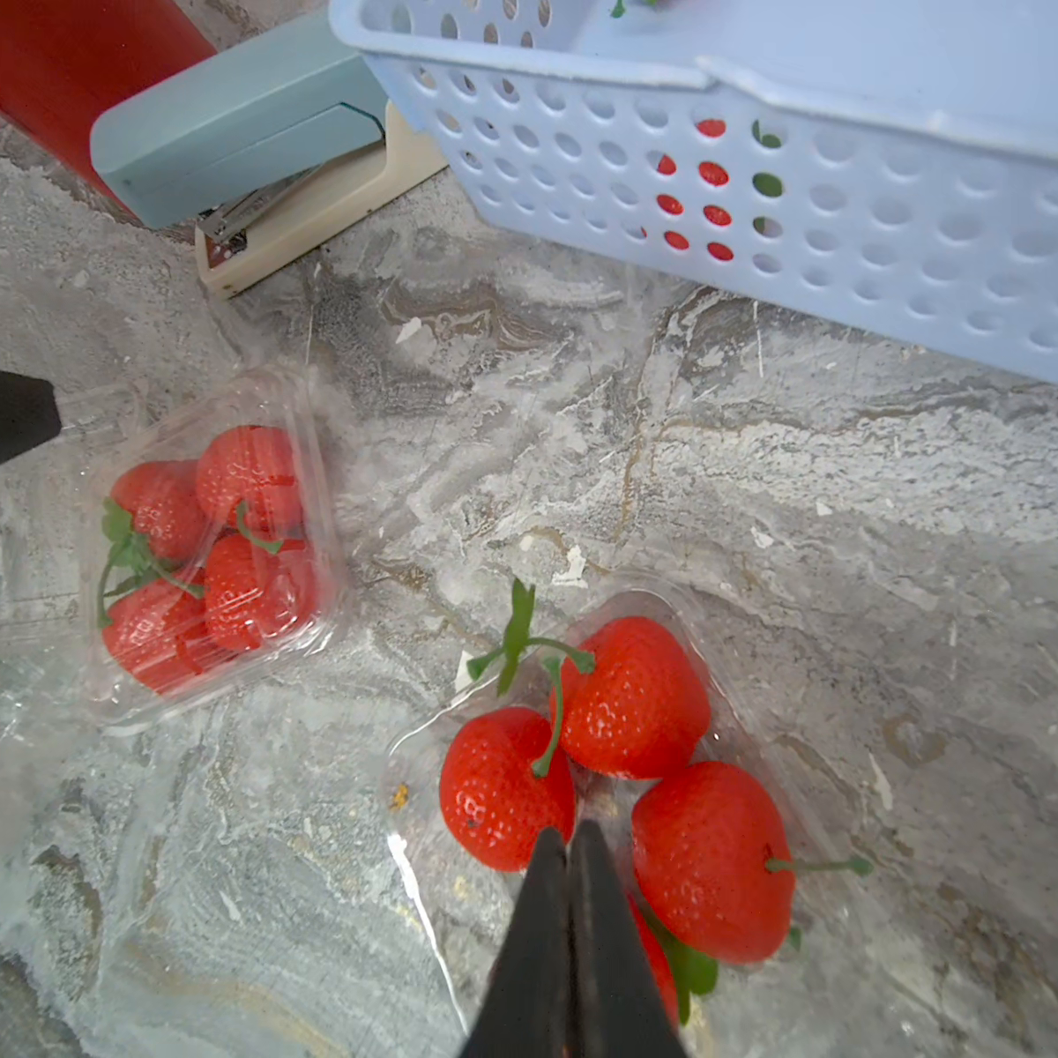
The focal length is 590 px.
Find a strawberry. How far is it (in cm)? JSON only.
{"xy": [639, 714], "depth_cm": 15.1}
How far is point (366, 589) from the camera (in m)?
0.222
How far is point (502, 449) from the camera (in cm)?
21.9
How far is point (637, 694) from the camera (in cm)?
15.2
